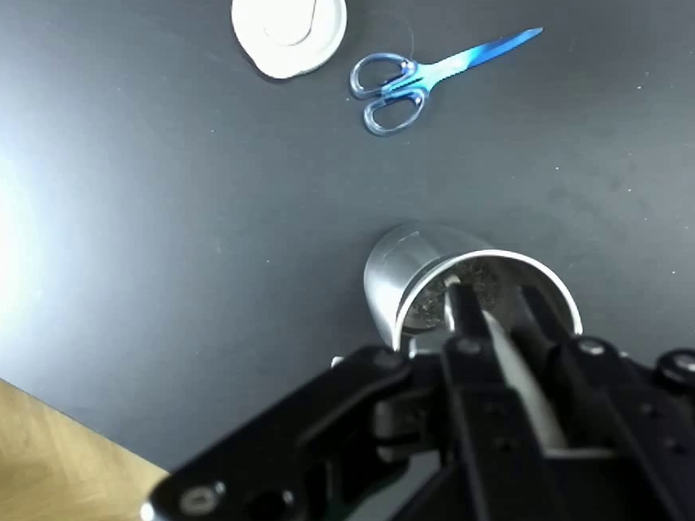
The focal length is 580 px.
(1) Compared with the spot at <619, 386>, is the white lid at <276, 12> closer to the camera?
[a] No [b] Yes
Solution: a
